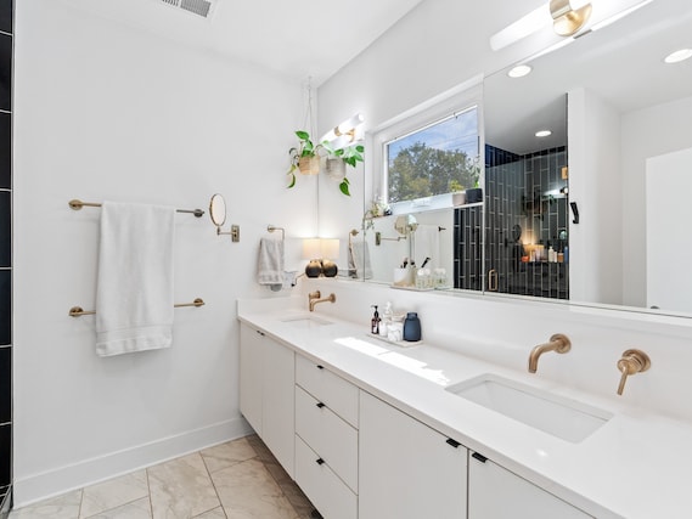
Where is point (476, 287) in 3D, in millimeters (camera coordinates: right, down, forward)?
(619, 133, 1670)

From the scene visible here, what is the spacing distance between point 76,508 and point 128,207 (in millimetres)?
1554

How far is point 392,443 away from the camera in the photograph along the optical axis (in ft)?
3.62

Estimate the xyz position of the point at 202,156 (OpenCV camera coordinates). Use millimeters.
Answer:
(-926, -670, 2355)

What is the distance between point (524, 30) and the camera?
4.65 ft

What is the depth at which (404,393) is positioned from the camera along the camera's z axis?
1116 millimetres

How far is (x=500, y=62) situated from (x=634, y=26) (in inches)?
20.5

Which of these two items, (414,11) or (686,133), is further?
(414,11)

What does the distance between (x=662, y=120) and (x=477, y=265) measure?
2.72ft

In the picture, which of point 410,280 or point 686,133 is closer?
point 686,133

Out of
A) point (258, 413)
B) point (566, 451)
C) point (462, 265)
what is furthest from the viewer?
point (258, 413)

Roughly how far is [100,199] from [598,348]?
246 centimetres

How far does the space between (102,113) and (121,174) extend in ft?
1.11

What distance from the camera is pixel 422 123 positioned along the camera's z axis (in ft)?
6.69

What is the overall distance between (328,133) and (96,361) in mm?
2073

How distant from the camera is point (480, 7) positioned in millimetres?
1645

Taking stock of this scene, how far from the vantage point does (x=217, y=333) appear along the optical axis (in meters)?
2.41

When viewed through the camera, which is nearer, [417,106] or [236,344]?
[417,106]

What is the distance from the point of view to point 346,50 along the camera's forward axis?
2.37m

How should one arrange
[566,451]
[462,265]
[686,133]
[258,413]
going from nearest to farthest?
[566,451]
[686,133]
[462,265]
[258,413]

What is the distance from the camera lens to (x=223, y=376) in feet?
8.01

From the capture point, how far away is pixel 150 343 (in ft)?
6.91

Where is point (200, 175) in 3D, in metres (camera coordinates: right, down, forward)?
(-0.94, -0.54, 2.35)
